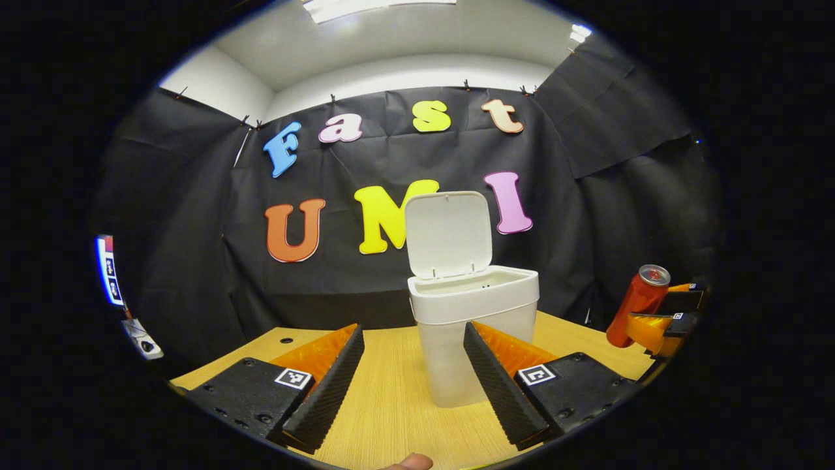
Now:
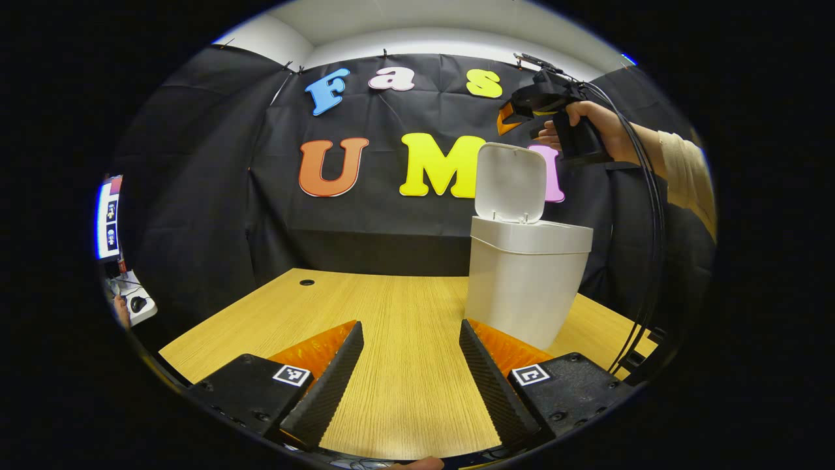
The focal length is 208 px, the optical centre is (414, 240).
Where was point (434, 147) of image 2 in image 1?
[386, 199]
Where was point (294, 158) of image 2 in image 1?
[260, 225]
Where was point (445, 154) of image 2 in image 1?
[398, 205]
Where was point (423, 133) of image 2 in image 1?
[374, 186]
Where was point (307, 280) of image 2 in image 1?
[287, 338]
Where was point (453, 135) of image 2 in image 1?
[404, 182]
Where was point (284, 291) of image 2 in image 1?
[269, 347]
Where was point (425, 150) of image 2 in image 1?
[378, 204]
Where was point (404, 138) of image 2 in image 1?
[357, 195]
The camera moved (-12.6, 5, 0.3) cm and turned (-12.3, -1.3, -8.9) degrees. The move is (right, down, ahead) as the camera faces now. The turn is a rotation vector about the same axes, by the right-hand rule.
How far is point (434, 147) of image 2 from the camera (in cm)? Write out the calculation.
Same point in image 1: (386, 199)
Lens distortion: too large to triangulate
Depth ≈ 75.4 cm
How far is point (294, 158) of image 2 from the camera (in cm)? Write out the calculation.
Same point in image 1: (260, 225)
Lens distortion: too large to triangulate
Depth ≈ 69.9 cm
